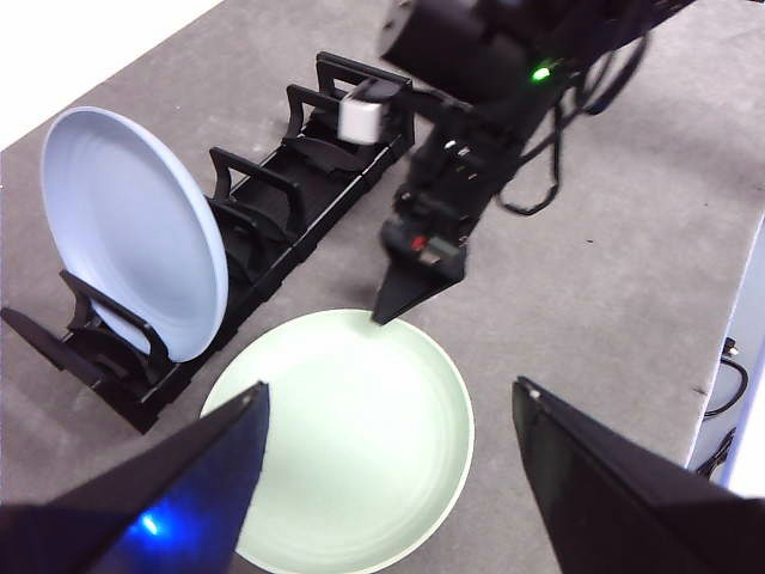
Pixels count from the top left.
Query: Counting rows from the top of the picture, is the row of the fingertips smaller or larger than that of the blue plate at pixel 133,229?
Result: Larger
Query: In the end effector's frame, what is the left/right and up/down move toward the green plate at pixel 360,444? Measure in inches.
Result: Left by 0.9 inches and down by 7.1 inches
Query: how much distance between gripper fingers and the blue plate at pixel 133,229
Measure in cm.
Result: About 37.2 centimetres
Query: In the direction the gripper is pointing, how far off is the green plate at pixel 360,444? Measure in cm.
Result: About 22.4 centimetres
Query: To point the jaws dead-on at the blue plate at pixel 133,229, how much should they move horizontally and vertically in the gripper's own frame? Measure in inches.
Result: Left by 8.1 inches and down by 1.4 inches
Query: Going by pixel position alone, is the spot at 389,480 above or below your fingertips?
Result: Below
